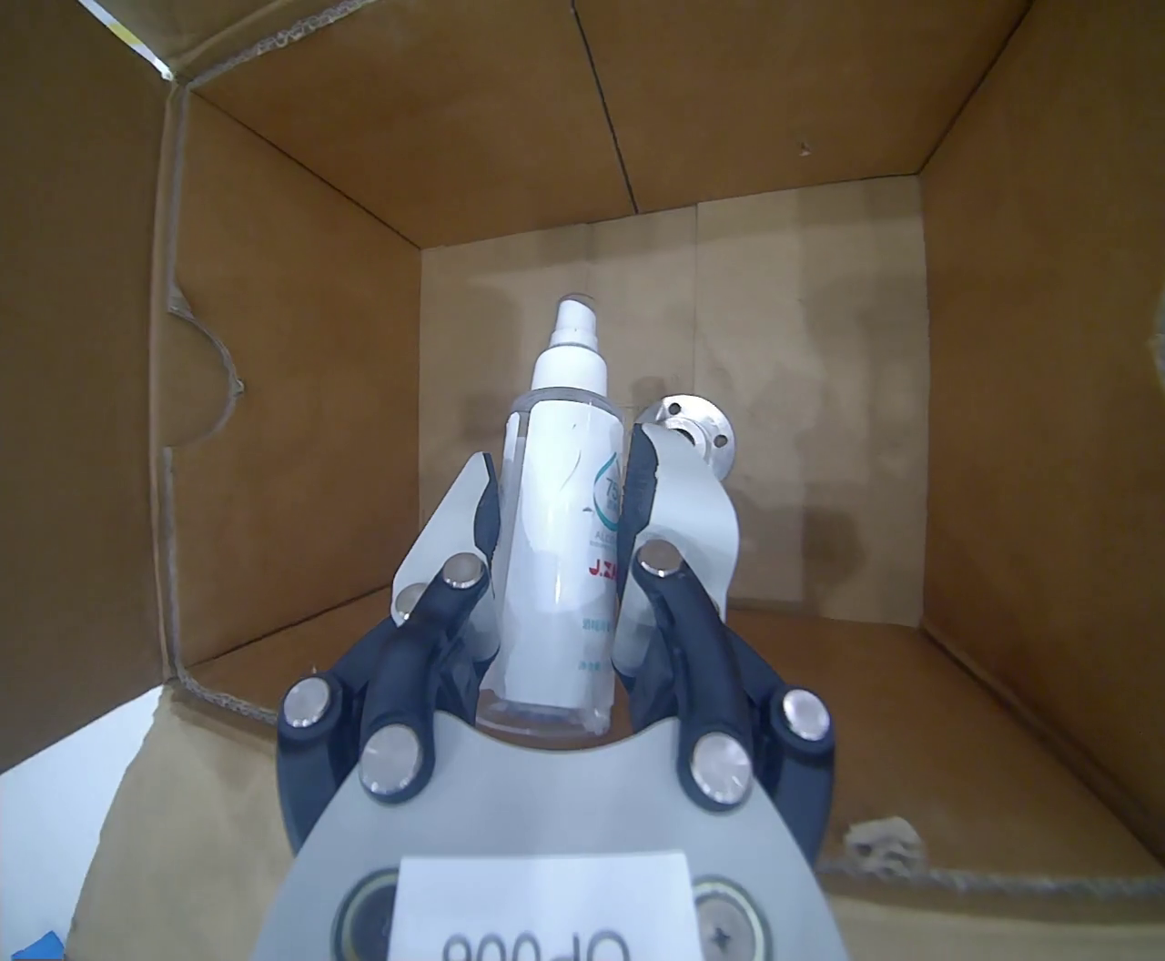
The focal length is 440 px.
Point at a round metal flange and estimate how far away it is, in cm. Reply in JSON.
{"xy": [689, 415], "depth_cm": 23.2}
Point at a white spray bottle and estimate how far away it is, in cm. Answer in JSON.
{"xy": [548, 682], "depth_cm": 10.0}
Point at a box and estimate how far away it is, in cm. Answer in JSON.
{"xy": [285, 278], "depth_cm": 20.9}
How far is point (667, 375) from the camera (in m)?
0.24
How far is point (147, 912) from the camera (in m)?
0.11
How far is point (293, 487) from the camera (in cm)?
21.5
